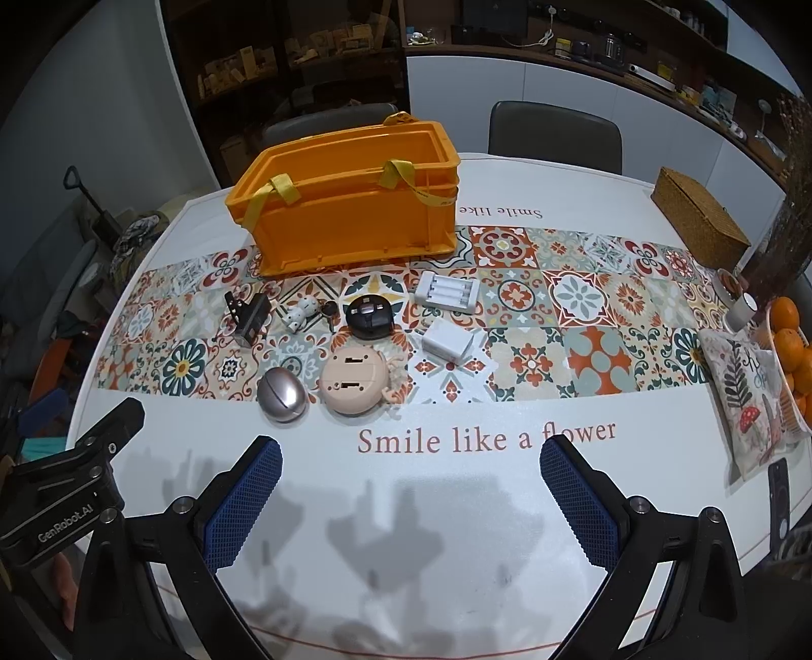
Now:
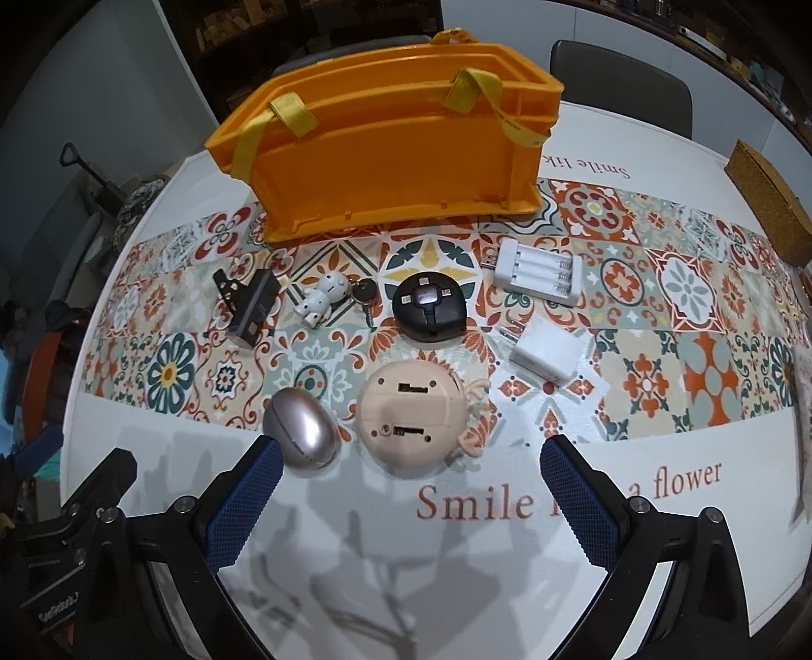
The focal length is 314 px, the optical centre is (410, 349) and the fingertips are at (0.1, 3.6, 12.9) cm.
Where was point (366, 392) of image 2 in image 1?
[326, 366]
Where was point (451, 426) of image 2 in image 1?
[376, 381]
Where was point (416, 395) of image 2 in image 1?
[355, 364]
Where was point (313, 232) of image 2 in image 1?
[295, 269]
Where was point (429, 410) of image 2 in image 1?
[363, 373]
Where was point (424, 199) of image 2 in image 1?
[371, 246]
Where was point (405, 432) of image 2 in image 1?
[348, 386]
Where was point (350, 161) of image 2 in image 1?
[321, 221]
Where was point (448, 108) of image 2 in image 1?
[382, 186]
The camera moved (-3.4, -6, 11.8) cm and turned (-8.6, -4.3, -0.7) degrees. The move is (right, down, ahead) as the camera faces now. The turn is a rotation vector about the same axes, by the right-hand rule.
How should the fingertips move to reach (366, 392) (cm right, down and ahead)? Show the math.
Match in image 1: (326, 366)
Lens distortion: small
Without the rotation = (326, 366) rotated by (8.6, 4.3, 0.7) degrees = (351, 318)
Shift in y = 318 - 392 = -74 px
Pixels from centre = 318 - 349 = -31 px
Depth = (focal length × move down - pixels from centre × move ahead) / shift = (314 × (-6) - (-31) × 11.8) / (-74) = (-1884 - (-365.8)) / (-74) = -1518.2 / (-74) = 20.5 cm
Right of the camera = (x - centre x) × depth / focal length = (366 - 410) × 20.5 / 314 = -2.9 cm
Down from the camera = (y - centre y) × depth / focal length = (392 - 349) × 20.5 / 314 = 2.8 cm
Offset = (right, down, depth) - fingertips = (-2.9, 2.8, 20.5) - (0.1, 3.6, 12.9) = (-3.0, -0.8, 7.6) cm
Would closing now pinch that exact spot? no
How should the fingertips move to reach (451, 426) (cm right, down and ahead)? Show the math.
Match in image 1: (376, 381)
Lens distortion: small
Without the rotation = (376, 381) rotated by (8.6, 4.3, 0.7) degrees = (400, 333)
Shift in y = 333 - 426 = -93 px
Pixels from centre = 333 - 349 = -16 px
Depth = (focal length × move down - pixels from centre × move ahead) / shift = (314 × (-6) - (-16) × 11.8) / (-93) = (-1884 - (-188.8)) / (-93) = -1695.2 / (-93) = 18.2 cm
Right of the camera = (x - centre x) × depth / focal length = (451 - 410) × 18.2 / 314 = 2.4 cm
Down from the camera = (y - centre y) × depth / focal length = (426 - 349) × 18.2 / 314 = 4.5 cm
Offset = (right, down, depth) - fingertips = (2.4, 4.5, 18.2) - (0.1, 3.6, 12.9) = (2.3, 0.9, 5.3) cm
Would closing now pinch that exact spot? no
